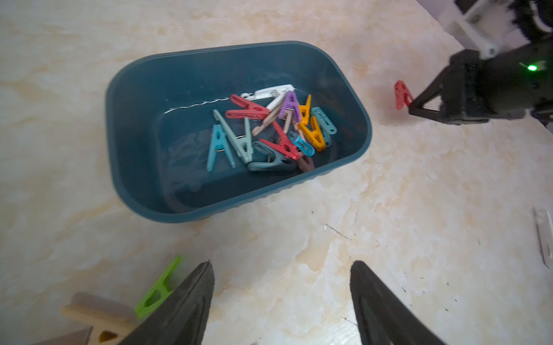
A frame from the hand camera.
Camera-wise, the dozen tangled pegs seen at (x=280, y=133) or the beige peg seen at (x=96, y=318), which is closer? the beige peg
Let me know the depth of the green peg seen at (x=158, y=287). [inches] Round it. Its depth is about 7 in.
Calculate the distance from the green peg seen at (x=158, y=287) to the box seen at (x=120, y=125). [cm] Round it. I'd say 14 cm.
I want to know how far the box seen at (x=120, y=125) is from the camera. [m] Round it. The camera is 0.17 m from the box seen at (x=120, y=125).
